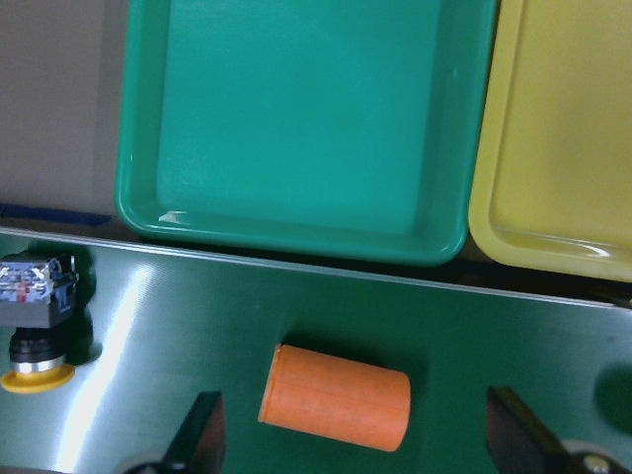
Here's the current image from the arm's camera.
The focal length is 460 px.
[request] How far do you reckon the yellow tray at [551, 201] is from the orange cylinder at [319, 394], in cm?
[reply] Approximately 23.0 centimetres
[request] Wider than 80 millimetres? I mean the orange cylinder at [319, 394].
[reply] No
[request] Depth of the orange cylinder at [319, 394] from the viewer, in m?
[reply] Approximately 0.262 metres
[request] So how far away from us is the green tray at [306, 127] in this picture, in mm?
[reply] Approximately 343 millimetres
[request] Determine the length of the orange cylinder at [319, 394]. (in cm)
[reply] Approximately 8.2 centimetres
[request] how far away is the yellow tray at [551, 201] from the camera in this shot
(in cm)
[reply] Approximately 35.0 centimetres
